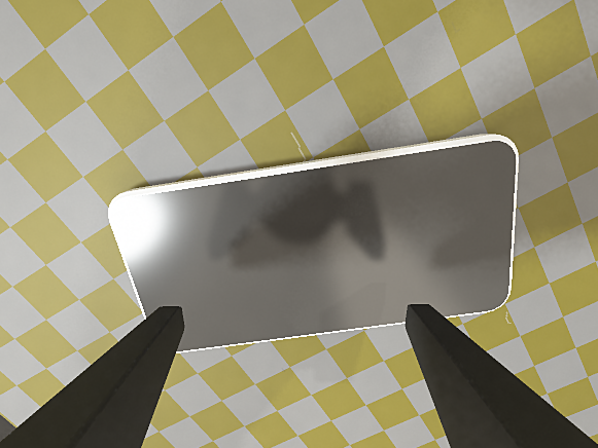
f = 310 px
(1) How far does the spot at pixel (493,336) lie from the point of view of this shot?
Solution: It's roughly 14.4 cm from the lens.
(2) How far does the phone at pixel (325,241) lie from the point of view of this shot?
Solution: It's roughly 12.0 cm from the lens.
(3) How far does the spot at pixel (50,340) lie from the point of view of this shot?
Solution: It's roughly 14.5 cm from the lens.
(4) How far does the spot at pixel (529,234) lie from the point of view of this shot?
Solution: It's roughly 12.8 cm from the lens.
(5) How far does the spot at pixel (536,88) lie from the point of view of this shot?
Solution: It's roughly 11.0 cm from the lens.
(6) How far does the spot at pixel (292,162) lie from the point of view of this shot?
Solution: It's roughly 11.8 cm from the lens.
